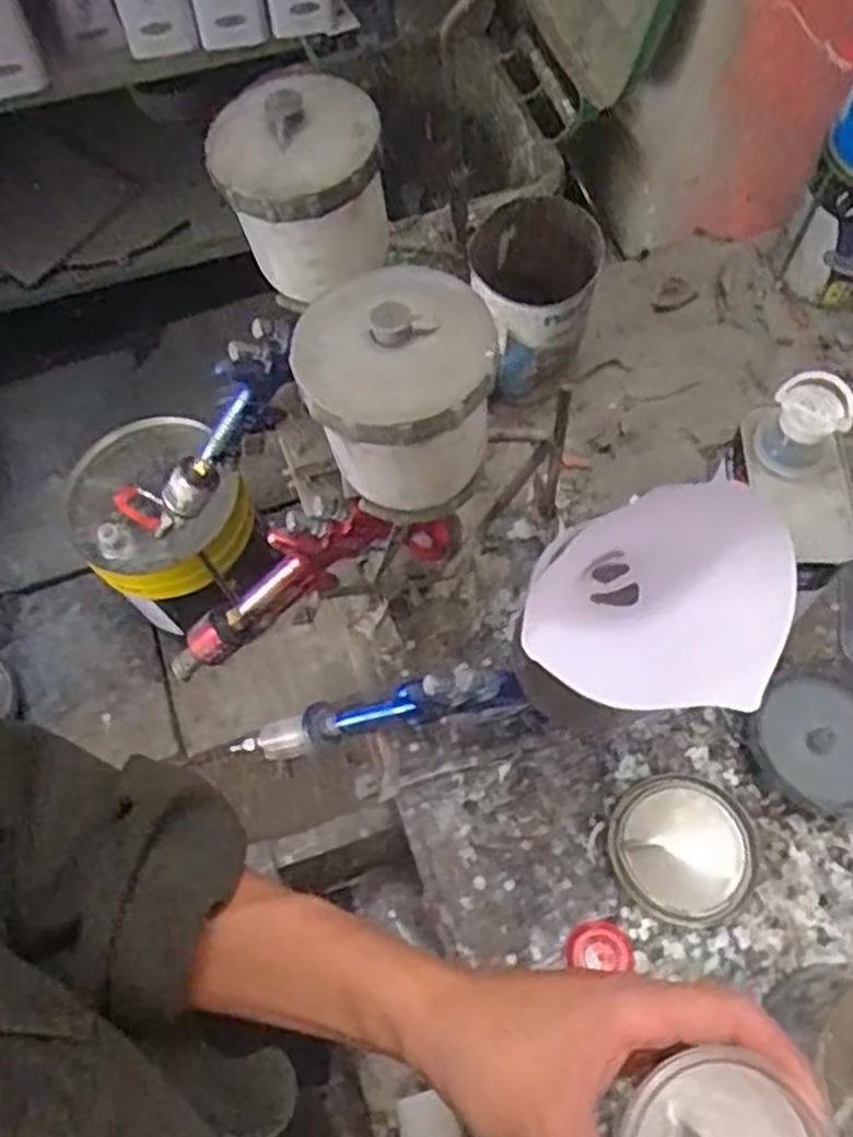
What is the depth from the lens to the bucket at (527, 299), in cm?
73.6
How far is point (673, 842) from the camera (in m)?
0.58
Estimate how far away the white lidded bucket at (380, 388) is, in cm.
46.7
